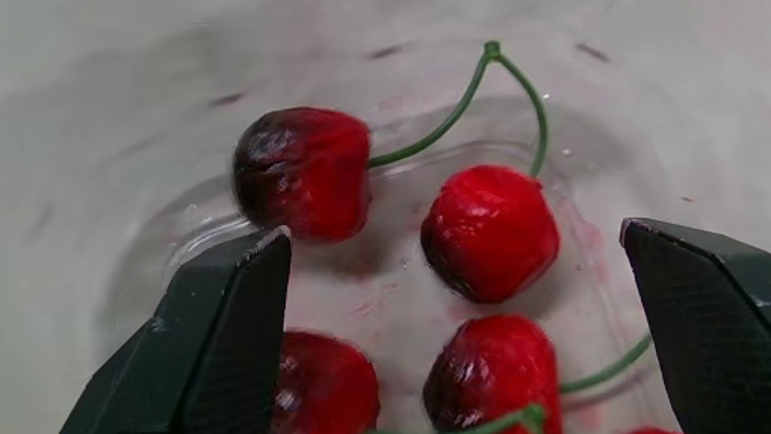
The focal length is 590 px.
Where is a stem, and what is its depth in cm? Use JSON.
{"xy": [603, 375], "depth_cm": 14.2}
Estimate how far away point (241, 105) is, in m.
0.154
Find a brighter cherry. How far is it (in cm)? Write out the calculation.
Pixel: (489, 232)
Edge pixels: (459, 172), (517, 290)
Span in the image = √((517 - 459)² + (290 - 172)²) = 131 px
Actual span ≈ 3.0 cm
Depth = focal length · actual span / span in the image = 590 · 3.0 / 131 = 13.5 cm
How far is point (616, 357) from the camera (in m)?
0.143
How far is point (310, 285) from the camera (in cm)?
14.7
